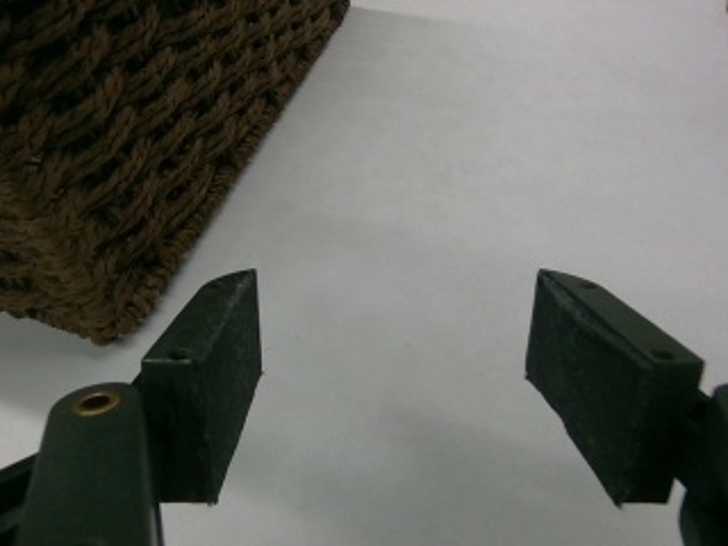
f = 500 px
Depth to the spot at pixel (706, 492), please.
about 6.4 centimeters
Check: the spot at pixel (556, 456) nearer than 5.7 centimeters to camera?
no
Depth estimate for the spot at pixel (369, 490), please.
about 13.1 centimeters
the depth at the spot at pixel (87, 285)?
about 13.4 centimeters
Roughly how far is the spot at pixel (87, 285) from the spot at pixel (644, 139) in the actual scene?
about 23.6 centimeters
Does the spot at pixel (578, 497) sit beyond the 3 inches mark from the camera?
yes
